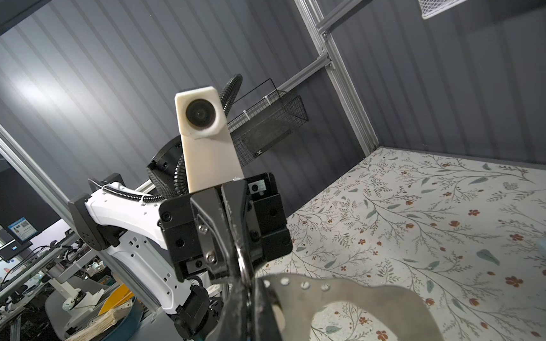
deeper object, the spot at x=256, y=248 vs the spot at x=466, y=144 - The spot at x=466, y=144
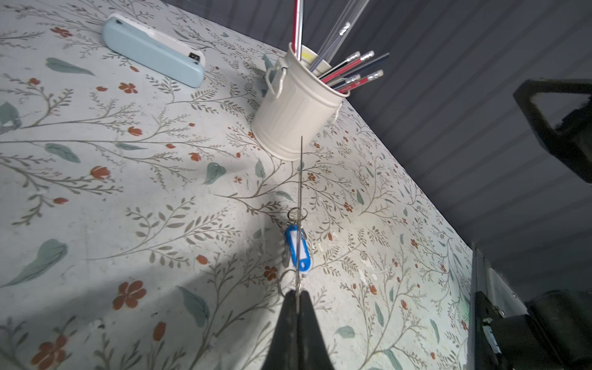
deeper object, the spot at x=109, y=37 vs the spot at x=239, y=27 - The spot at x=239, y=27
